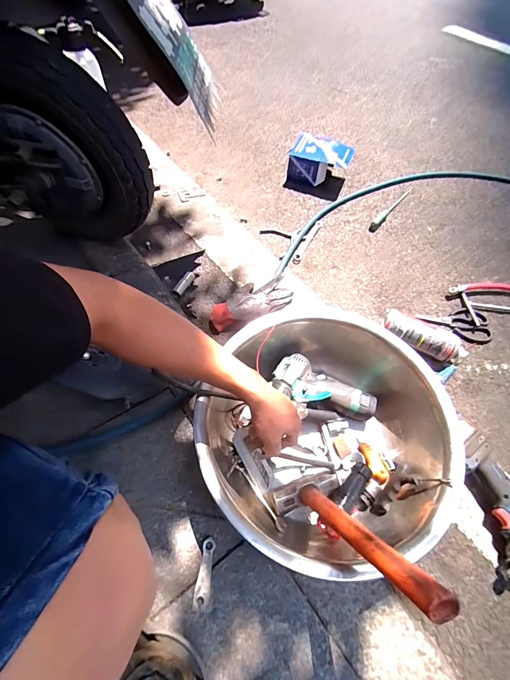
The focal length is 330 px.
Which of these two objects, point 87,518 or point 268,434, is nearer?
point 87,518

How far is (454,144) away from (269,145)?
0.736 metres

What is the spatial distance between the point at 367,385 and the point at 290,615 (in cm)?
42.6

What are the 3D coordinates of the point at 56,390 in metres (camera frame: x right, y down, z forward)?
(-0.357, 0.091, 0.591)

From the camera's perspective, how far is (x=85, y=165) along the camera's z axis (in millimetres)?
620

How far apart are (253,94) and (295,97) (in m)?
0.185

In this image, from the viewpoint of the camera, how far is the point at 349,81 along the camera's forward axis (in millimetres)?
1579

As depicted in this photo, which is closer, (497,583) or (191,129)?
(497,583)

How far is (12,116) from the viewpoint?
21.88 inches

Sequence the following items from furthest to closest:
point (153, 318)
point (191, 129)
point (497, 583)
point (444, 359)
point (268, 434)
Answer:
point (191, 129), point (444, 359), point (497, 583), point (268, 434), point (153, 318)

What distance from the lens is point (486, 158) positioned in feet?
4.179

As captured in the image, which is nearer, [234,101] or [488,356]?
[488,356]

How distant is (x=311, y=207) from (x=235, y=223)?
25.4 centimetres

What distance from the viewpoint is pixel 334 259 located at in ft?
3.035

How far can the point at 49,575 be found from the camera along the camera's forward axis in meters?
0.144

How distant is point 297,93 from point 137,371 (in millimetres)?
1521

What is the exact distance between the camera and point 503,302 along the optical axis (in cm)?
86.3

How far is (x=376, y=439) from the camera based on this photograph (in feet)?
2.102

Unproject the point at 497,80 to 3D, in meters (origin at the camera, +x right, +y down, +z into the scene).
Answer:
(1.252, -1.335, 1.696)

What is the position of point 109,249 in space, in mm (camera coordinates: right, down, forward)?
(-353, -220, 799)

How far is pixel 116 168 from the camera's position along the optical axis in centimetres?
60.9

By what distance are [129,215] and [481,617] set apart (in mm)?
959

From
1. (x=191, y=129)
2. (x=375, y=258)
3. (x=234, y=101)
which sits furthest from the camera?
(x=234, y=101)
